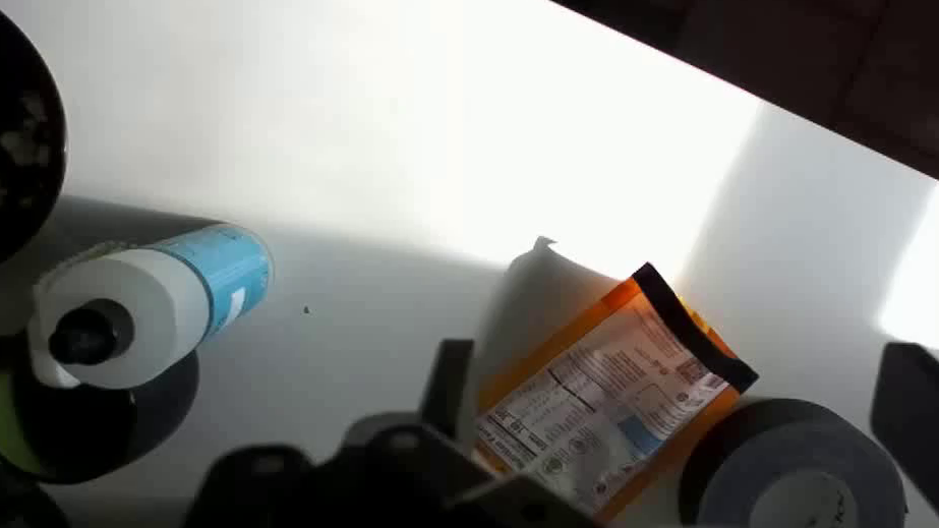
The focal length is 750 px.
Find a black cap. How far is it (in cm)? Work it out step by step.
Pixel: (92, 337)
Edges: (77, 308), (103, 360)
Apparent size = √((103 − 77)² + (360 − 308)²) = 58 px
Physical size ≈ 2.5 cm
Depth = focal length × physical size ÷ apparent size = 750 × 2.5 ÷ 58 = 32.3 cm
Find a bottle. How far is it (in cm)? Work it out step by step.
Pixel: (141, 301)
Edges: (134, 248), (166, 368)
Apparent size = √((166 − 134)² + (368 − 248)²) = 124 px
Physical size ≈ 5.9 cm
Depth = focal length × physical size ÷ apparent size = 750 × 5.9 ÷ 124 = 35.7 cm
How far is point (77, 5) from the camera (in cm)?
47.9
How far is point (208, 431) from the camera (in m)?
0.535
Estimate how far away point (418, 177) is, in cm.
51.5
